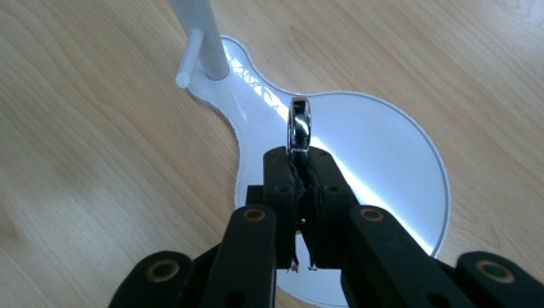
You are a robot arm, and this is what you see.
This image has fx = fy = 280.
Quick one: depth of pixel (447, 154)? ~23.7 cm
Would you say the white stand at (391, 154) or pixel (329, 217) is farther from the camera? the white stand at (391, 154)
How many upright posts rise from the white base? There is one upright post.
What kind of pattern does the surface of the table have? It has a light wood grain pattern.
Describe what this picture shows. A black gripper holds a shiny metal ring above a glossy white stand with a post and a peg, on a light wooden surface.
